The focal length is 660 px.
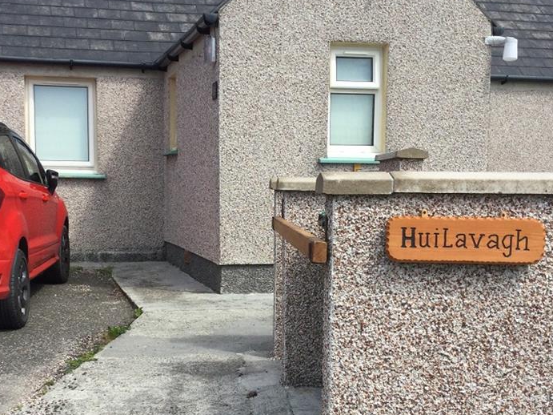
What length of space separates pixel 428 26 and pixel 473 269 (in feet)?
21.1

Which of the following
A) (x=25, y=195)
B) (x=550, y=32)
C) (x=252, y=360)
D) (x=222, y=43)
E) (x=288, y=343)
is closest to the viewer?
(x=288, y=343)

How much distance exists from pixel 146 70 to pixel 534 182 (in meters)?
8.60

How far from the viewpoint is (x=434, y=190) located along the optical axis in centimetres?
222

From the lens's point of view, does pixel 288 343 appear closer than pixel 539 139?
Yes

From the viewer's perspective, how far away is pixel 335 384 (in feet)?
7.27

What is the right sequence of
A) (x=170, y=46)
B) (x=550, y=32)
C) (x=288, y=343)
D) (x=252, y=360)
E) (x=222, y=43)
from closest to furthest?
(x=288, y=343) → (x=252, y=360) → (x=222, y=43) → (x=170, y=46) → (x=550, y=32)

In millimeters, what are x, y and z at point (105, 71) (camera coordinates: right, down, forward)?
(-2639, -2091, 9965)

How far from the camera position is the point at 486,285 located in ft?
7.42

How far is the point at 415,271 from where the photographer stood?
2238 millimetres

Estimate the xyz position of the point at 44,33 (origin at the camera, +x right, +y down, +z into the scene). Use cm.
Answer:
(-362, -272, 1002)

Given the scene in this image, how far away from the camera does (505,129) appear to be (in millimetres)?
11122

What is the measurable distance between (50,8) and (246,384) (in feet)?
27.3

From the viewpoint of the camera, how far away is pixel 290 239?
277 centimetres

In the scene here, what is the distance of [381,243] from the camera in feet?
7.26

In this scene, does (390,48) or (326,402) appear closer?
(326,402)

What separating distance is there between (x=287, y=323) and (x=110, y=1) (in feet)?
28.1

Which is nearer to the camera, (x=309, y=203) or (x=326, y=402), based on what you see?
(x=326, y=402)

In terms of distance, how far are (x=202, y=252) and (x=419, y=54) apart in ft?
11.8

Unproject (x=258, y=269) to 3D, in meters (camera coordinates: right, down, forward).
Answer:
(-0.22, 0.72, 7.71)

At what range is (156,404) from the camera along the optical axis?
3908 millimetres

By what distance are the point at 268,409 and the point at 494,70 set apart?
346 inches

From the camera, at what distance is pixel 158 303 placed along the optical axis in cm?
689
